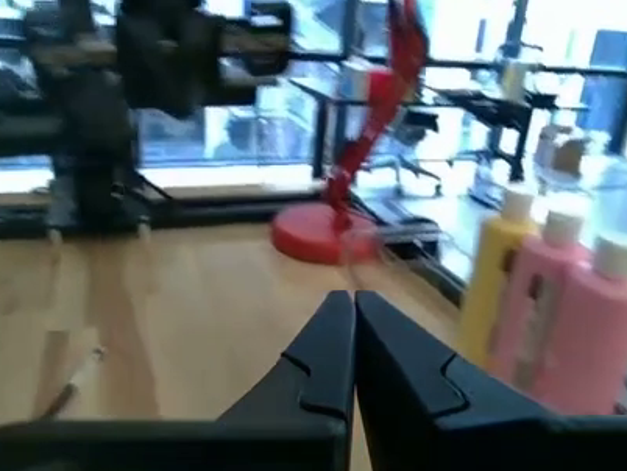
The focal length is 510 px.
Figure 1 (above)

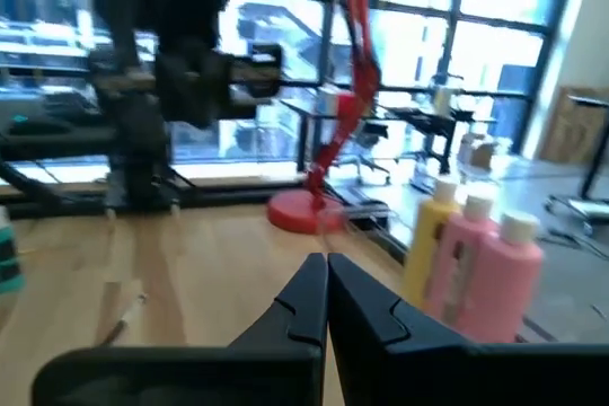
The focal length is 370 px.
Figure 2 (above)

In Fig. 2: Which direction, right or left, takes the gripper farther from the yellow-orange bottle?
Left
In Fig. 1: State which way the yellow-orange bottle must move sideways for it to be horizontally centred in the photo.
Left
